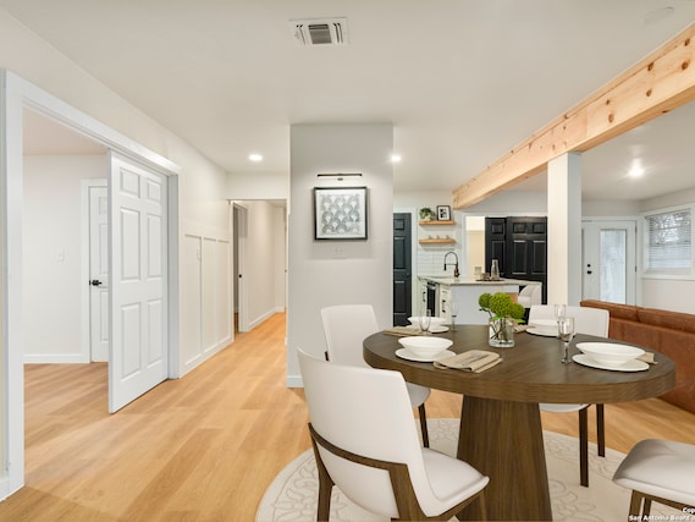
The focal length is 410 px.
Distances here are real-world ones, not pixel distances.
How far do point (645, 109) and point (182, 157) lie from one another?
398 cm

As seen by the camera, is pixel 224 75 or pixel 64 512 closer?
pixel 64 512

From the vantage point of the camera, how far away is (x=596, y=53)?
2.53m

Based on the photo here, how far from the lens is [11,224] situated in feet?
7.03

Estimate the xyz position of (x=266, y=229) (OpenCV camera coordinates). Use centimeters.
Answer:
(-169, -66, 868)

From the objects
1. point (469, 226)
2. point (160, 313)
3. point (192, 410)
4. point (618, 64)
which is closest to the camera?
point (618, 64)

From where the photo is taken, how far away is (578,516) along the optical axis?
6.20 feet

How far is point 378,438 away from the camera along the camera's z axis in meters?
1.11

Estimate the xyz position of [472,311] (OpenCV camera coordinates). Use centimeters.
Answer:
(153, 62, 512)

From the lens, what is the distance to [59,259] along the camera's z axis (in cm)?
482

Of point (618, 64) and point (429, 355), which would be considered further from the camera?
point (618, 64)

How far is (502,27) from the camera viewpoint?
2263 mm

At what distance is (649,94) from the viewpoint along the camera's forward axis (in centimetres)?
260

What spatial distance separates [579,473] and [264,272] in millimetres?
6835

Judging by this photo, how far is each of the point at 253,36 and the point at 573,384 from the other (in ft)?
7.54

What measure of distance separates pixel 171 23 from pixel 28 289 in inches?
162

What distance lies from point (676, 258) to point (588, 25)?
6.97 m

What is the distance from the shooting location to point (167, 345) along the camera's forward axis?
416 centimetres

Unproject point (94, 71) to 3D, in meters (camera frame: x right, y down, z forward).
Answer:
(-1.70, -1.27, 2.76)

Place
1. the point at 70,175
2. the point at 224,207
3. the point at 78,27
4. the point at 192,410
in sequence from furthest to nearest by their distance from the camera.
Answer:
1. the point at 224,207
2. the point at 70,175
3. the point at 192,410
4. the point at 78,27

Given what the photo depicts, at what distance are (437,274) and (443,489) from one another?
6.39 m

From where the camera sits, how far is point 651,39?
7.81ft

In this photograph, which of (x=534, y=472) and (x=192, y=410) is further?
(x=192, y=410)
